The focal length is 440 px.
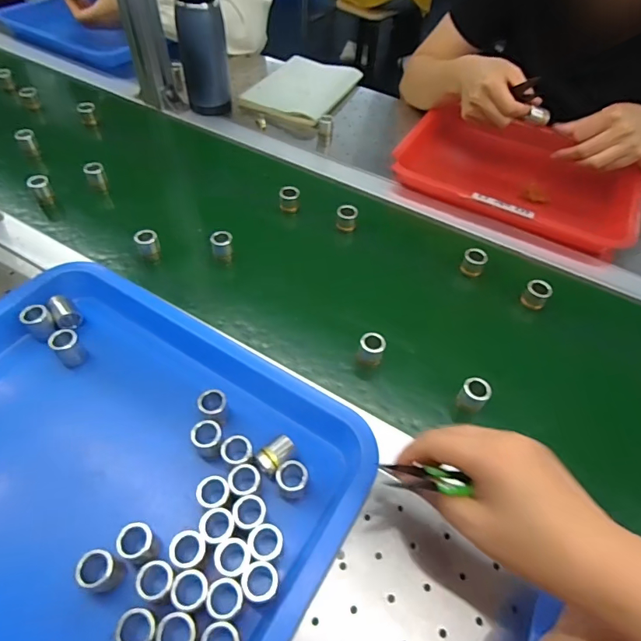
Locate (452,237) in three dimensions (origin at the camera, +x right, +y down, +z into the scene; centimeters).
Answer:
(16.4, -10.3, 54.4)

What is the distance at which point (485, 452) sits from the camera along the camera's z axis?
0.796ft

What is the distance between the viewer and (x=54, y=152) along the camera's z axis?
75.2 centimetres

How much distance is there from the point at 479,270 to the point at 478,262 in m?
0.015

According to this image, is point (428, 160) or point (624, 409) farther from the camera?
point (428, 160)

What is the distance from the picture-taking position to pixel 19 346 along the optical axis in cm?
41.7

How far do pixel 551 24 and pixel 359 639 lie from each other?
30.43 inches

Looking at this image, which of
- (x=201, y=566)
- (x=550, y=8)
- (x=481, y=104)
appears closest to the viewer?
(x=201, y=566)

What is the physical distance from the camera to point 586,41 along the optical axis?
1.955 feet

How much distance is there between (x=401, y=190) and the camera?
60.1cm

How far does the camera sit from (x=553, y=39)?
0.624 metres

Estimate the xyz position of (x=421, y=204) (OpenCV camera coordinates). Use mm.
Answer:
(135, -156, 586)

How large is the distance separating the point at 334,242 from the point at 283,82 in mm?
374

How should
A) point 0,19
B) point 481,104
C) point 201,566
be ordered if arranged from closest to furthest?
point 201,566, point 481,104, point 0,19

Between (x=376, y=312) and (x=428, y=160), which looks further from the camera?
(x=428, y=160)

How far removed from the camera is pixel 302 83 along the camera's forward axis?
0.752 m

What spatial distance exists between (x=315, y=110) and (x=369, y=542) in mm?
651

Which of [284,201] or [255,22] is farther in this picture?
[255,22]

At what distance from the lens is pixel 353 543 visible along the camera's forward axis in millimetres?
331

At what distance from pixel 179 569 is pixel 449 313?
1.284ft

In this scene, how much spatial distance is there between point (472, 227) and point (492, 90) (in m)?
0.163

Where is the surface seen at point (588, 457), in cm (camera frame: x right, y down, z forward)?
(28.5, 14.5, 46.4)

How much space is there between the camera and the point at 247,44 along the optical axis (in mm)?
841
